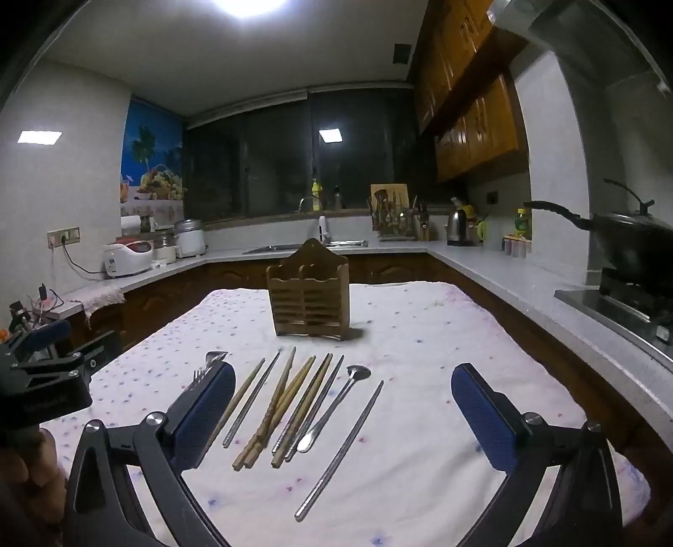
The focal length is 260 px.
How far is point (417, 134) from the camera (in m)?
1.922
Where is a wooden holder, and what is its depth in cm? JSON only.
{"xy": [309, 295], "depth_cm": 48.2}
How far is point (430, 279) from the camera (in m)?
1.428
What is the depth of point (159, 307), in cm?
114.8
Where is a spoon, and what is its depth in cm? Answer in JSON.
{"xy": [358, 373], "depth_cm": 37.2}
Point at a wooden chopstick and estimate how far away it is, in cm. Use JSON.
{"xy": [302, 409], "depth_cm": 29.6}
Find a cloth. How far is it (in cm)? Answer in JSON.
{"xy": [414, 481], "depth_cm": 17.9}
